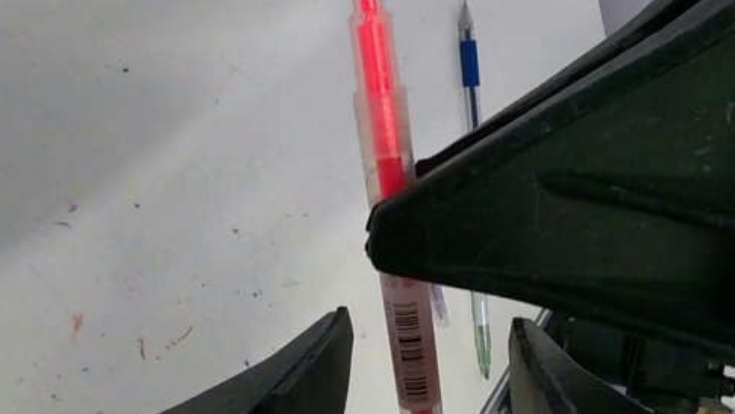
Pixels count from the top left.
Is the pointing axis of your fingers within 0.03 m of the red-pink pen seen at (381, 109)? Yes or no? No.
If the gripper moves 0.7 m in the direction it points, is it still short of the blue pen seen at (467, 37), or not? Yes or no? No.
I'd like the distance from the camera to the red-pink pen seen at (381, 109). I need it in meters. Approximately 0.111 m.
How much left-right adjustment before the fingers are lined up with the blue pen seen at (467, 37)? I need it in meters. Just about 0.011 m right.
